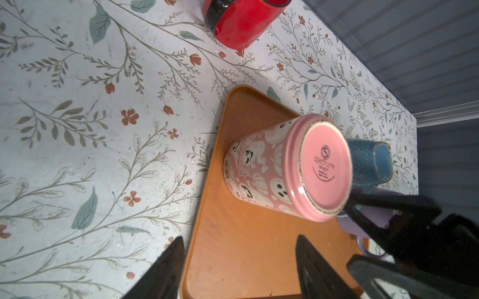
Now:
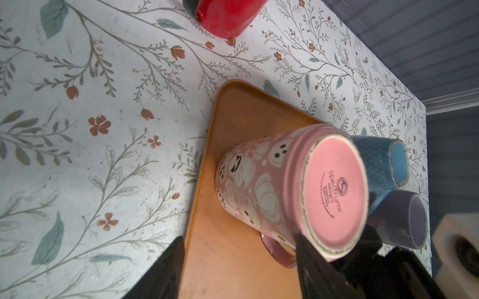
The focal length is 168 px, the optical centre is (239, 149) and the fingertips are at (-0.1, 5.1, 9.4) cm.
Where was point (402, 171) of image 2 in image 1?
[385, 168]
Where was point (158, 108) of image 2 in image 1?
[177, 106]
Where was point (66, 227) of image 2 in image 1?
[99, 199]
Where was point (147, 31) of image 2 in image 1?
[171, 41]
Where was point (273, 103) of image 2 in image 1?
[275, 107]
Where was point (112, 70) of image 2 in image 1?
[142, 71]
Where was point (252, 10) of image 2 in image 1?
[260, 27]
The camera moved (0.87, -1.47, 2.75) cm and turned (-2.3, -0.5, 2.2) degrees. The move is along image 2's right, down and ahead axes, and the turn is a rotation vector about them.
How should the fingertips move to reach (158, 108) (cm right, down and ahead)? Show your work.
Match in image 1: (177, 106)
Lens distortion: small
With the camera's turn undone = (177, 106) rotated by (2.3, 0.5, -2.2) degrees = (176, 101)
Parallax in x = 176 - 158 = 18 px
Pixels from centre = 176 - 239 = -63 px
Depth = (focal length * move right - pixels from centre * move ahead) / parallax = (168 * 0.87 - (-63) * 2.75) / 18 = (146.16 - (-173.25)) / 18 = 319.41 / 18 = 17.7 cm
Right of the camera ~ -8.6 cm
Down from the camera ~ -4.0 cm
Offset = (right, down, depth) - fingertips = (-8.6, -4.0, 17.7) - (-0.1, 5.1, 9.4) = (-8.5, -9.1, 8.3) cm
Between the fingers? no
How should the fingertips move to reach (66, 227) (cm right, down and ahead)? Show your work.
Match in image 1: (99, 199)
Lens distortion: small
With the camera's turn undone = (99, 199) rotated by (2.3, 0.5, -2.2) degrees = (105, 197)
Parallax in x = 105 - 66 = 39 px
Pixels from centre = 105 - 239 = -134 px
Depth = (focal length * move right - pixels from centre * move ahead) / parallax = (168 * 0.87 - (-134) * 2.75) / 39 = (146.16 - (-368.5)) / 39 = 514.66 / 39 = 13.2 cm
Right of the camera ~ -13.7 cm
Down from the camera ~ 5.7 cm
Offset = (right, down, depth) - fingertips = (-13.7, 5.7, 13.2) - (-0.1, 5.1, 9.4) = (-13.6, 0.6, 3.8) cm
Between the fingers? no
